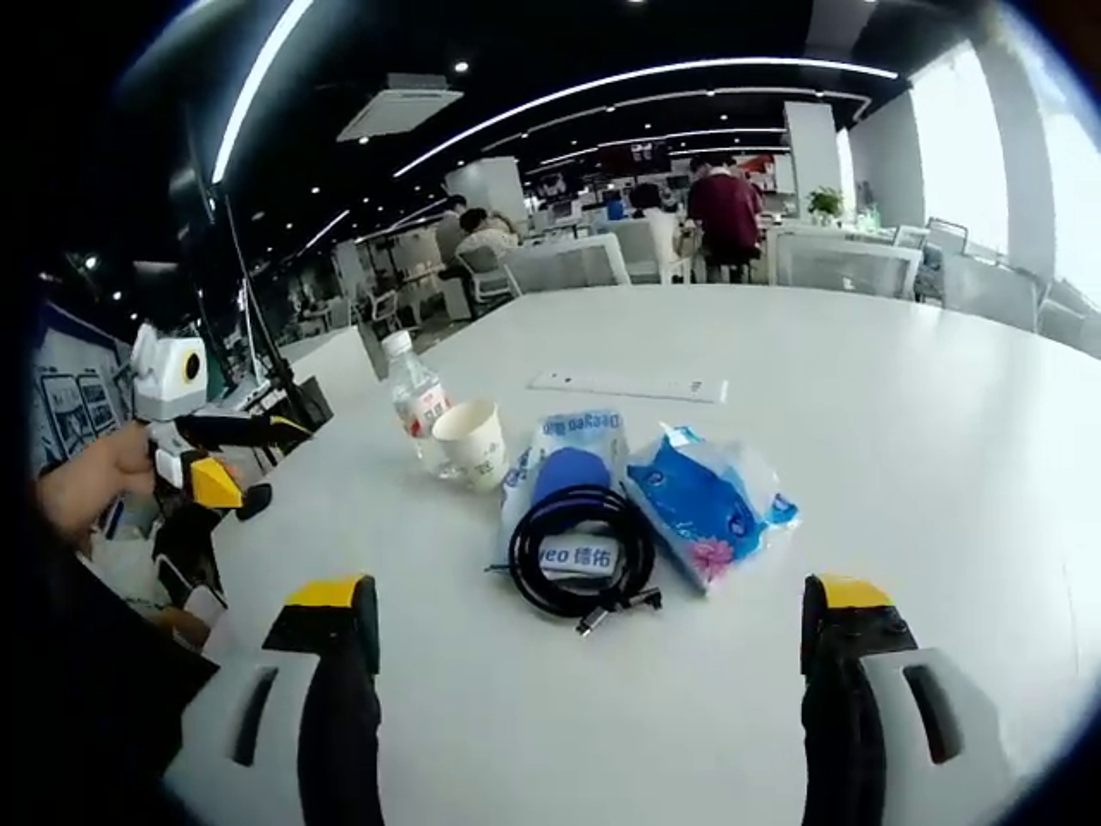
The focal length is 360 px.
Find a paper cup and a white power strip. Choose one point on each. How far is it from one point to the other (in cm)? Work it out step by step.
Paper cup: pixel (472, 446), depth ≈ 36.6 cm
White power strip: pixel (709, 391), depth ≈ 49.6 cm
Offset in the image plane ≈ 30.5 cm
Depth offset = 49.6 − 36.6 = 13.0 cm
Total distance = √(offset in the image plane² + depth offset²) = √(30.5² + 13.0²) = 33.2 cm
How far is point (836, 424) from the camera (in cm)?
37.9
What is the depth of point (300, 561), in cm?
34.1
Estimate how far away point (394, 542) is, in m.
0.359
